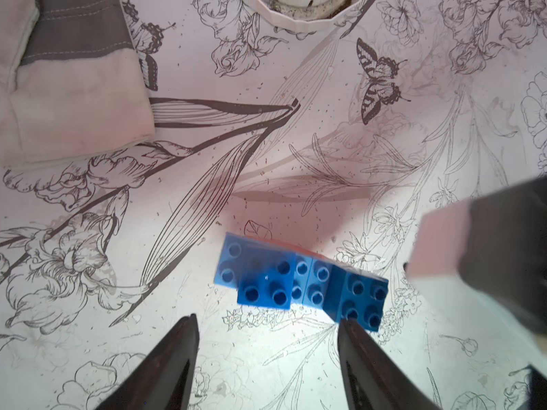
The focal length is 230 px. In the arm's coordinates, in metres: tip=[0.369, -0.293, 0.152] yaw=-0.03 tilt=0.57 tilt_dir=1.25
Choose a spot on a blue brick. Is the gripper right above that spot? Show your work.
Blue brick: at (356, 294)
Spot straight below the gripper: (258, 300)
Offset right in the image ≈ 0.063 m
Offset up in the image ≈ -0.001 m
Image right, in the arm's axes = (cos(yaw), sin(yaw)) = (cos(-0.03), sin(-0.03)) = (1.000, -0.030)
Image up, in the arm's axes = (-sin(yaw), cos(yaw)) = (0.030, 1.000)
Move = offset right × image right + offset up × image up = 0.063 × (1.000, -0.030) + (-0.001) × (0.030, 1.000) = (0.063, -0.003) m
Target = tip + move = (0.369, -0.293) + (0.063, -0.003) = (0.432, -0.296) m
Distance to move = √(0.063² + (-0.003)²) = 0.063 m
Lined up (within 0.02 m)? 0.063 ≥ 0.02, so no
